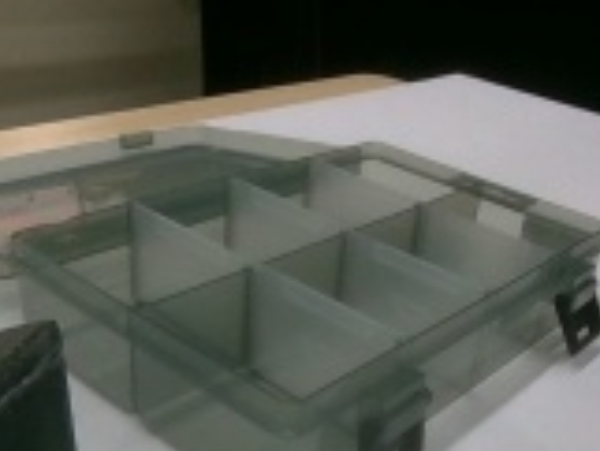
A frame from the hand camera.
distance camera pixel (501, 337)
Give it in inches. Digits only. 11.1
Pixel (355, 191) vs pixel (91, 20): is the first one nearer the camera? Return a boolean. True
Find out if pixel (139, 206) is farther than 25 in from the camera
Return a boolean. False
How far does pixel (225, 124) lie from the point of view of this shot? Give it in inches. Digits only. 21.8
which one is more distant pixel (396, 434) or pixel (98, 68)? pixel (98, 68)
